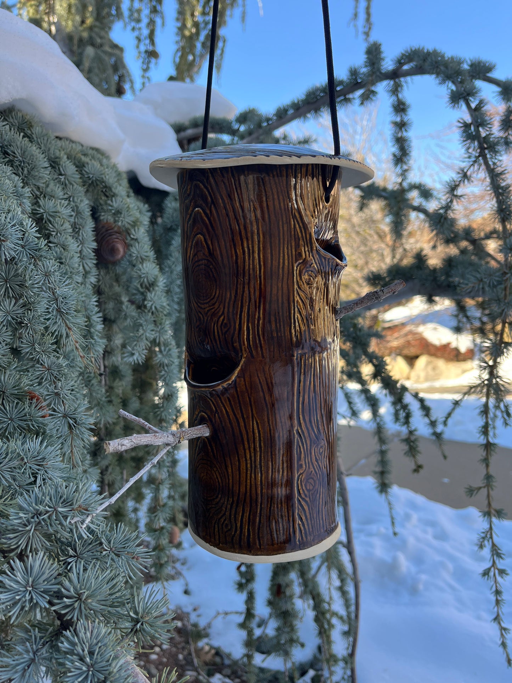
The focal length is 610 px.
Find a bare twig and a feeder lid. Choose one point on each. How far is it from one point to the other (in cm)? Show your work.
Bare twig: at (143, 440), depth ≈ 36.4 cm
Feeder lid: at (256, 156), depth ≈ 41.5 cm
Gap in the image plane ≈ 19.8 cm
Depth gap = 41.5 − 36.4 = 5.1 cm
Straight-line distance = √(gap in the image plane² + depth gap²) = √(19.8² + 5.1²) = 20.4 cm
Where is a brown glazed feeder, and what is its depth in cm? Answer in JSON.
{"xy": [260, 346], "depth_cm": 45.8}
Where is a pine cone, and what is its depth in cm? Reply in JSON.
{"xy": [110, 242], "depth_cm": 63.9}
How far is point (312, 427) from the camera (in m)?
0.479
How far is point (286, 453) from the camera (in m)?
0.467
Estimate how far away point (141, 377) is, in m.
0.904
